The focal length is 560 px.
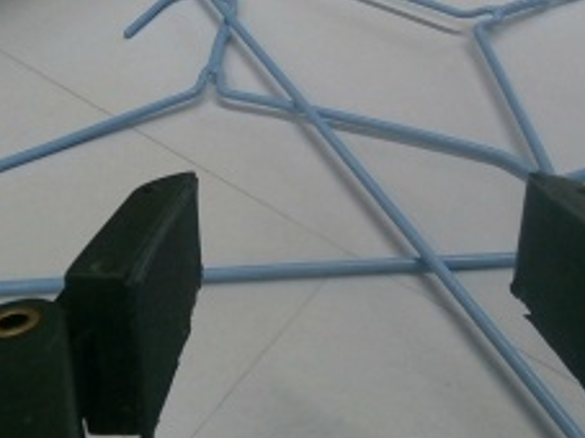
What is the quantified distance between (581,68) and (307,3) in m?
0.146

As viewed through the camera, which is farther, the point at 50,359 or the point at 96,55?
the point at 96,55

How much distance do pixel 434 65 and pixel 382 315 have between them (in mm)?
137

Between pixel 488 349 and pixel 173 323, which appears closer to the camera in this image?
pixel 173 323

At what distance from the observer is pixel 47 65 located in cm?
28.7

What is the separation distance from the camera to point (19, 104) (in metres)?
0.271

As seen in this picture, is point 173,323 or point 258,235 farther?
point 258,235

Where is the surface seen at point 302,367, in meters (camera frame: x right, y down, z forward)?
(0.003, 0.046, 0.179)

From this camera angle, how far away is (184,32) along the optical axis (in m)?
0.297

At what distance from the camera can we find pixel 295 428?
167mm

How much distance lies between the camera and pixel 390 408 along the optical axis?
0.554 feet

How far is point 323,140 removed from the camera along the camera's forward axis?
0.240m

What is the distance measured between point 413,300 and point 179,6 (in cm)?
22.1

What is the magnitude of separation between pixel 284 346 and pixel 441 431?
2.11 inches

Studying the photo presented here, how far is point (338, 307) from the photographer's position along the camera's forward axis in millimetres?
191

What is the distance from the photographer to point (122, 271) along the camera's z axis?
7.1 centimetres

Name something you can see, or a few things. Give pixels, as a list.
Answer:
- crossing wires [426,261]

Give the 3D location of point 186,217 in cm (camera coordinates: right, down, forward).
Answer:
(-1.7, 0.0, 9.0)
